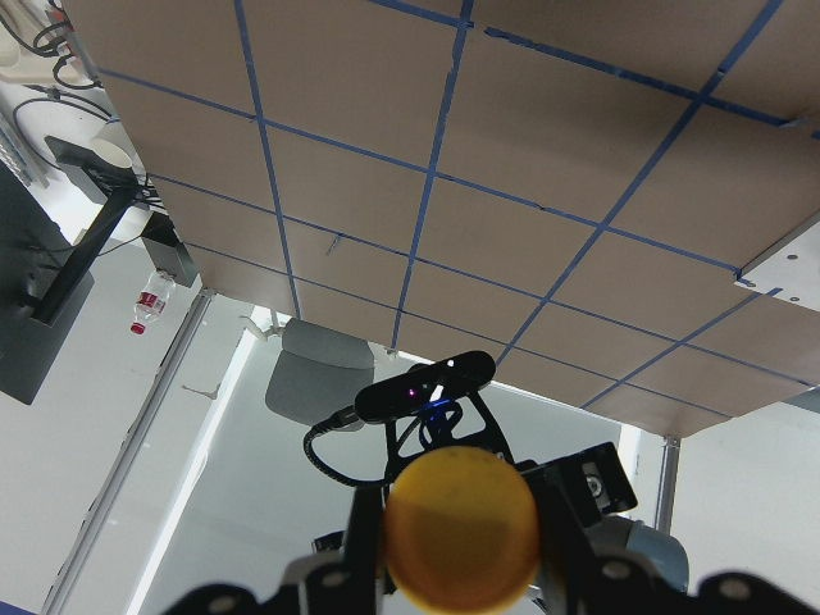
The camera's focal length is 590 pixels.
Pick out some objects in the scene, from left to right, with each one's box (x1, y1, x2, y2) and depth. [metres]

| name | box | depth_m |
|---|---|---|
| black computer monitor | [0, 164, 94, 405] | 1.117 |
| clear plastic bottle | [131, 270, 176, 334] | 1.448 |

